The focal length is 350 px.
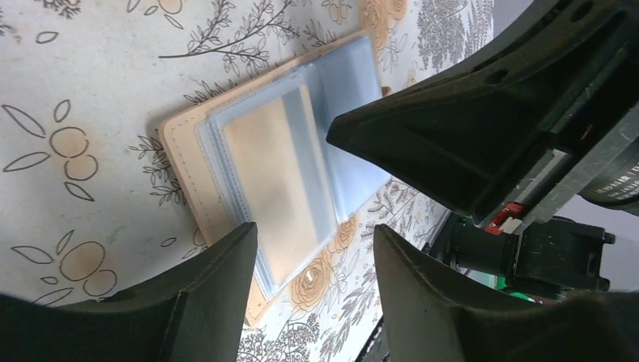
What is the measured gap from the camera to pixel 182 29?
124mm

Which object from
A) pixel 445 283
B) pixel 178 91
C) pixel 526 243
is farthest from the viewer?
pixel 526 243

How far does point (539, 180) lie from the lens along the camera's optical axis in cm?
14.1

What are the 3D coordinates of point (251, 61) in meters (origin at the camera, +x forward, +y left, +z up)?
(0.151, 0.029, 0.052)

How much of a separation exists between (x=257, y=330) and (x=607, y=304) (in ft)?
0.54

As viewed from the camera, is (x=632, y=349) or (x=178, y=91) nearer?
(x=632, y=349)

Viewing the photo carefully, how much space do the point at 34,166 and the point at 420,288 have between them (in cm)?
10.7

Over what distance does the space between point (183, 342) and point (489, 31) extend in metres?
0.56

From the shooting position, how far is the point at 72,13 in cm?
9.7

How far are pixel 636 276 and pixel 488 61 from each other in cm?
31.4

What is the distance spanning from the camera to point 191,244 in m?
0.14

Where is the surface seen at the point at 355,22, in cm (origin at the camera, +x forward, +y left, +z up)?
(21.4, -2.2, 9.7)

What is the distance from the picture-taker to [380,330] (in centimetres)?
30.0

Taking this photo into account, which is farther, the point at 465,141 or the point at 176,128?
the point at 465,141

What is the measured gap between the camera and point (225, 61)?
14.1 centimetres

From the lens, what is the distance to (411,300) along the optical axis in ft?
0.29

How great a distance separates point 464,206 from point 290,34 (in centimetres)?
11.8

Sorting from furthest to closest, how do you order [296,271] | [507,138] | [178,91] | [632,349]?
[296,271]
[507,138]
[178,91]
[632,349]

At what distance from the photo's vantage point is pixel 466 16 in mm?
396

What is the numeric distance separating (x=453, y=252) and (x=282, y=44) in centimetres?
34.6

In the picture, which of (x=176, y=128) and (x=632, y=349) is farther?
(x=176, y=128)

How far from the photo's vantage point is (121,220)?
115mm

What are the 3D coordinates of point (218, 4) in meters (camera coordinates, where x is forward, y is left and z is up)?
(0.135, 0.039, 0.068)
